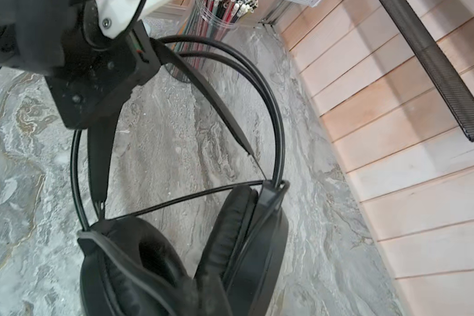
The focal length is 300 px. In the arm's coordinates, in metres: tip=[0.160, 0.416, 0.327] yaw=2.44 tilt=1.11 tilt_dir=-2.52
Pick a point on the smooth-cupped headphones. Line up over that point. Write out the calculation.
Smooth-cupped headphones: pixel (129, 298)
Where the gripper would land: (101, 313)
Gap right in the picture: about 0.013 m
Gap up in the picture: about 0.007 m
Picture right, in the arm's axes = (cos(yaw), sin(yaw)) = (cos(2.44), sin(2.44)) = (-0.764, 0.645)
Picture up, in the arm's axes = (-sin(yaw), cos(yaw)) = (-0.645, -0.764)
Move = gap right * picture right + gap up * picture up = 0.013 * (-0.764, 0.645) + 0.007 * (-0.645, -0.764) = (-0.014, 0.003) m
New position = tip + move = (0.160, 0.416) + (-0.014, 0.003) = (0.146, 0.419) m
Distance to move = sqrt((-0.014)^2 + 0.003^2) = 0.014 m
Lined up before moving (within 0.02 m)? 0.014 < 0.02, so yes
